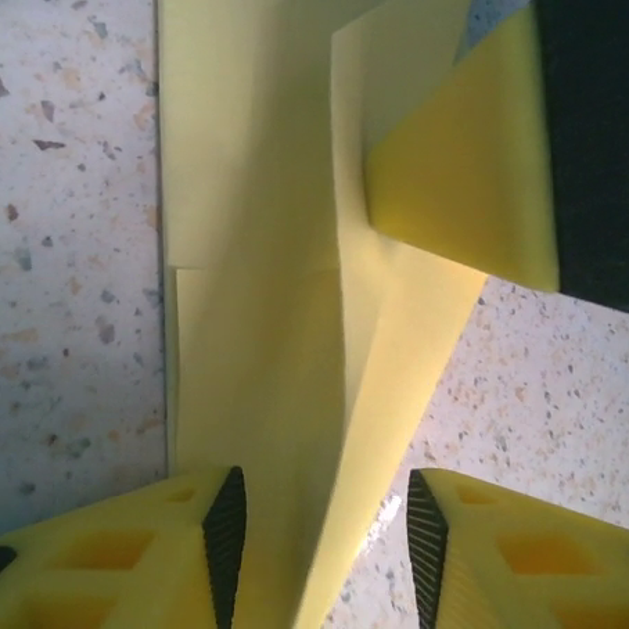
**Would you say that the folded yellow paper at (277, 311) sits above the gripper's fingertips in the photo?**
Yes

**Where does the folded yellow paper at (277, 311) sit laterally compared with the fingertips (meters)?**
Left by 0.010 metres

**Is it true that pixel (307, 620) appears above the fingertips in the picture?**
No

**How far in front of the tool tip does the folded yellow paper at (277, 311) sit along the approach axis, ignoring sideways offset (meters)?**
About 0.026 metres

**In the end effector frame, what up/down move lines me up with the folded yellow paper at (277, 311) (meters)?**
Up by 0.022 metres

